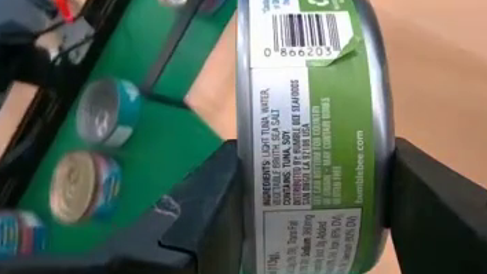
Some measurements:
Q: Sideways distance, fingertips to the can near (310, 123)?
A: 4 mm left
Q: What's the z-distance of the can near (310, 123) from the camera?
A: 94 mm
